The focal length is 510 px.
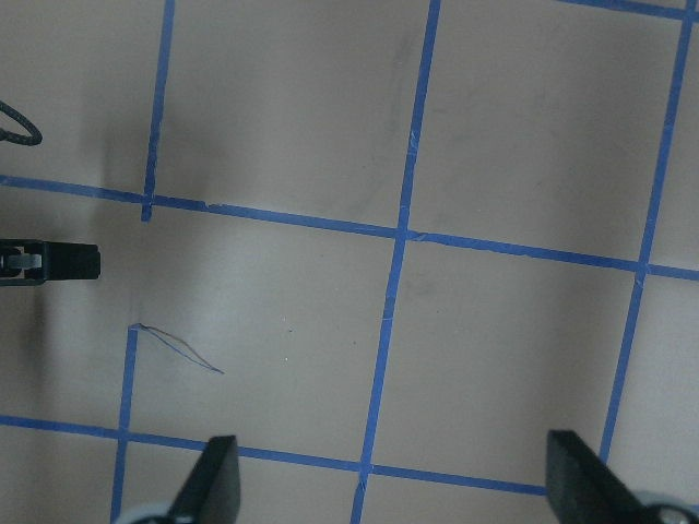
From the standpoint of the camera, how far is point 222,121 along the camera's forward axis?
0.480 meters

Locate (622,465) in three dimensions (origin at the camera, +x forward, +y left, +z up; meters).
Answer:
(0.517, -0.276, -0.208)

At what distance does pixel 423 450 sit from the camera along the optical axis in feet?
1.688

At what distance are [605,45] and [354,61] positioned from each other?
0.236 m

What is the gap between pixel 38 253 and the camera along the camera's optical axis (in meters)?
0.341

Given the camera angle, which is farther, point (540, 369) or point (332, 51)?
point (540, 369)

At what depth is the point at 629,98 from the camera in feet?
1.570

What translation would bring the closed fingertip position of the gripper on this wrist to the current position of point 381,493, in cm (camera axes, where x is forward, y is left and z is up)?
(35.9, -1.9, -18.0)

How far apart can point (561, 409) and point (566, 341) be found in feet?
0.232

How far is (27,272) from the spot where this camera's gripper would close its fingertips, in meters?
0.292

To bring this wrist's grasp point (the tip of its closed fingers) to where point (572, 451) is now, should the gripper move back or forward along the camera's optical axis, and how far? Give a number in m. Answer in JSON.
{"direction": "back", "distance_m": 0.030}

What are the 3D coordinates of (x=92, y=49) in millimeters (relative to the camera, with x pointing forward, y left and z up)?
(473, 243, 199)

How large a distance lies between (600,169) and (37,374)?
0.588 m

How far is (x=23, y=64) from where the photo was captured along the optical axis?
1.558 ft

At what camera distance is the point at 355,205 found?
0.489 metres

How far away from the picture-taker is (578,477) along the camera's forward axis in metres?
0.124

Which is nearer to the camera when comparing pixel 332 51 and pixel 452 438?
pixel 332 51

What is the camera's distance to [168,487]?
0.518 metres

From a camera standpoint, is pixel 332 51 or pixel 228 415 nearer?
pixel 332 51

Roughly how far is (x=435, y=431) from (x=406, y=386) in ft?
0.180

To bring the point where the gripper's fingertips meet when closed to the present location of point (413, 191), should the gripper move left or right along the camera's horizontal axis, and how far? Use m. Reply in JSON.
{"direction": "right", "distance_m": 0.047}

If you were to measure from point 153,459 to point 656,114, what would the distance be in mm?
598

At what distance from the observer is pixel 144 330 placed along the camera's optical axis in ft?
1.644

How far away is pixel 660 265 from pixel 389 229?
0.268m

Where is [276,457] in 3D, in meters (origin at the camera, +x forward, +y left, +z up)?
(0.515, 0.076, -0.199)
